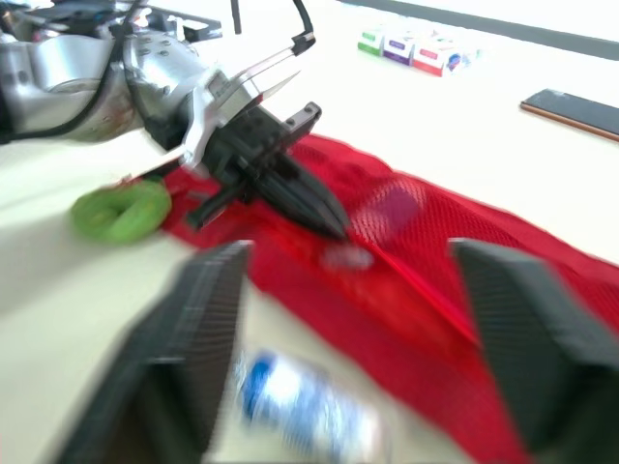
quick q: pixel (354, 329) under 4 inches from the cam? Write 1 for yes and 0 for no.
0

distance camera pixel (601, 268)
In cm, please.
23.9 centimetres

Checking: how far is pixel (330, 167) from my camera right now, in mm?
320 millimetres

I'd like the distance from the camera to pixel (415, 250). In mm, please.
249 millimetres

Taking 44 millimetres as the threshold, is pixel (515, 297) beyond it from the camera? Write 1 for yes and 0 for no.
1

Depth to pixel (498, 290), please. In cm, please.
7.8 centimetres

